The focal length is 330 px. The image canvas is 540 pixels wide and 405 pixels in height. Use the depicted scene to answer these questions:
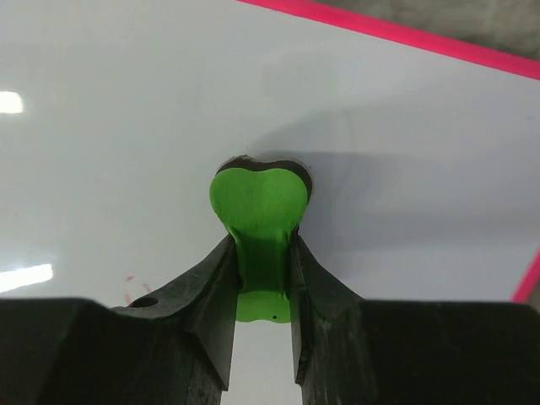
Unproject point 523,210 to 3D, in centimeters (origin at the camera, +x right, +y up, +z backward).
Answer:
(11.3, -0.4, -15.0)

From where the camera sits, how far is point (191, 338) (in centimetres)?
6.4

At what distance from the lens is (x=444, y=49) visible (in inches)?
6.03

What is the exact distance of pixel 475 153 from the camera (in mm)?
157

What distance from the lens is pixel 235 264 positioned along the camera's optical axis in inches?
4.90

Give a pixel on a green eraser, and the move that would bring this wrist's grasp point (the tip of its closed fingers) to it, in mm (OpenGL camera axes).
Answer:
[257, 203], offset (-1, 17, 32)

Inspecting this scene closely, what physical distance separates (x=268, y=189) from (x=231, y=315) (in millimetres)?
45

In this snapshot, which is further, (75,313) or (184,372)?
(184,372)

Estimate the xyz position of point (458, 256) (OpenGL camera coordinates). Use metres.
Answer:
(0.097, -0.029, -0.175)

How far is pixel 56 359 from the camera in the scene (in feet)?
0.10

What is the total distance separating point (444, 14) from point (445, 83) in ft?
0.10

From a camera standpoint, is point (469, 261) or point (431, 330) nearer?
point (431, 330)

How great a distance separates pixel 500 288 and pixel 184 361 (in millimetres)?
167

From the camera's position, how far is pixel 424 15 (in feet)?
0.51

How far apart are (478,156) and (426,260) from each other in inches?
2.47

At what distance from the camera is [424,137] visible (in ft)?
0.55

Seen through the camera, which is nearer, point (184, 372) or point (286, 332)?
point (184, 372)

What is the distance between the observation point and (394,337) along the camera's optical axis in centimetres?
3.1
